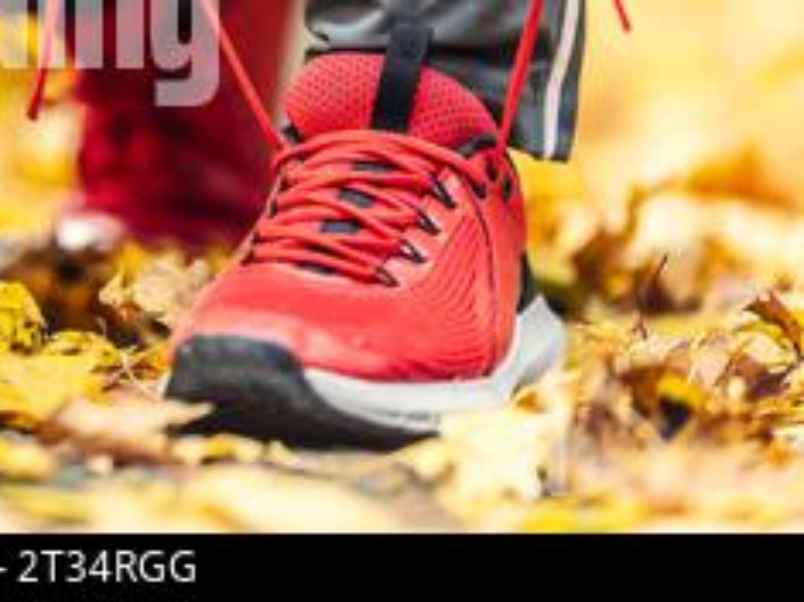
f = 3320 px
i need the depth for the red shoe at [374, 268] I'd estimate 1.56 m.
Tell me how far into the scene the red shoelace at [343, 169] sits, measured from the camera. About 1.59 m from the camera.
